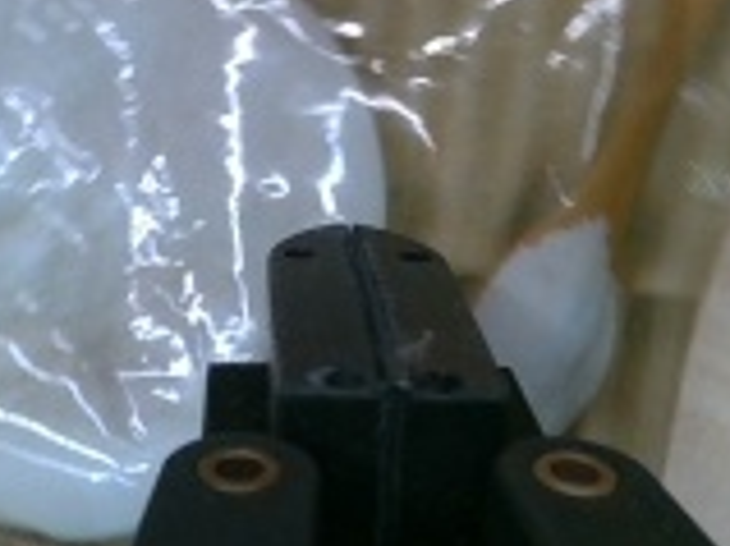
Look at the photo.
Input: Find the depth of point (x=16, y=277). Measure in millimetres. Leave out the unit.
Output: 106
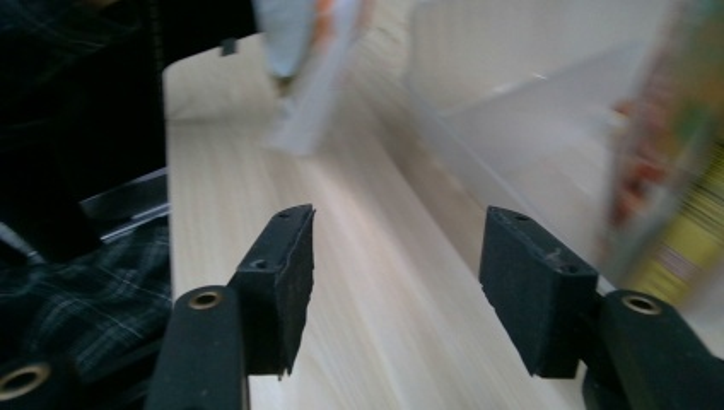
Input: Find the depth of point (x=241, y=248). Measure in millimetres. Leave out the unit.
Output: 254
